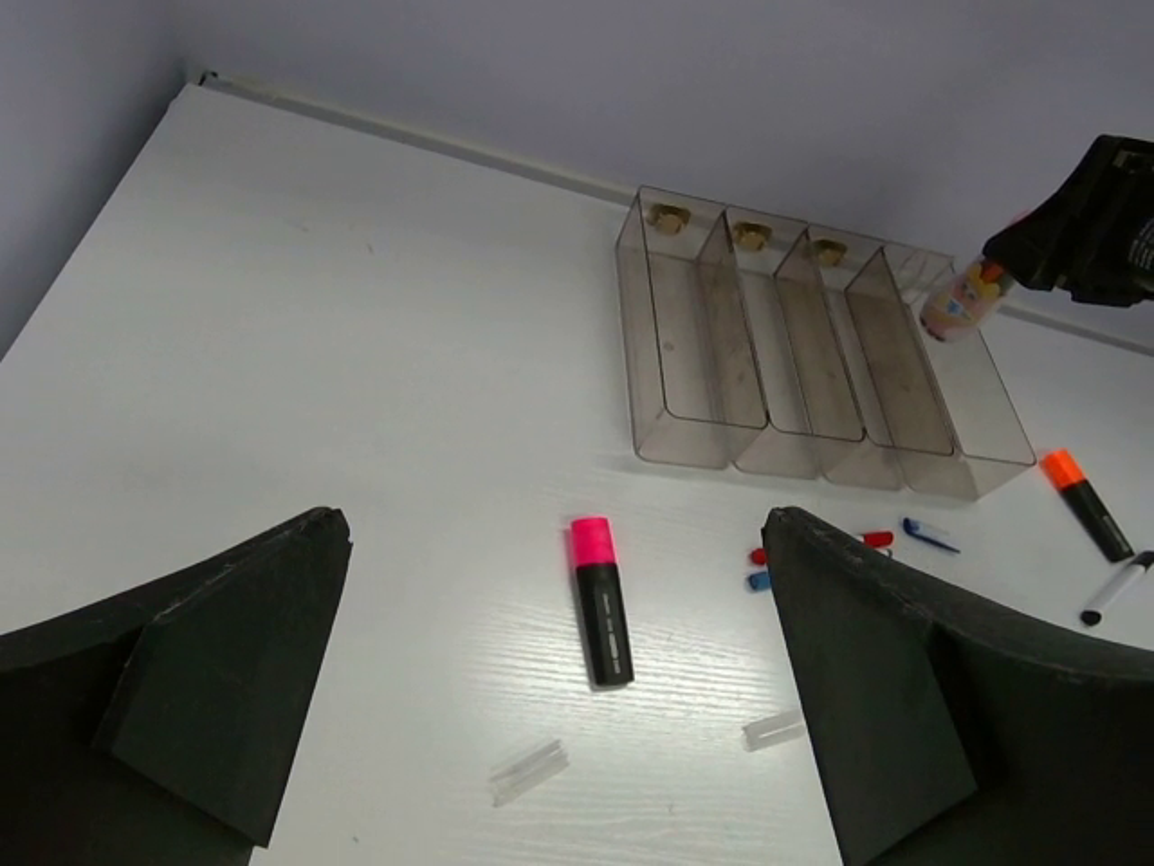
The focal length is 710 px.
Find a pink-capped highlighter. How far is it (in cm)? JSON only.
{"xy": [595, 560], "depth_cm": 43.9}
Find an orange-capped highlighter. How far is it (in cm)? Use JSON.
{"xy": [1068, 477], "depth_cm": 62.0}
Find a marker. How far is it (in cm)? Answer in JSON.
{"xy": [920, 531], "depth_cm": 54.9}
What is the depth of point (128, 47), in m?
0.52
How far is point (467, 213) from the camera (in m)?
0.59
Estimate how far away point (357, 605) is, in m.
0.40
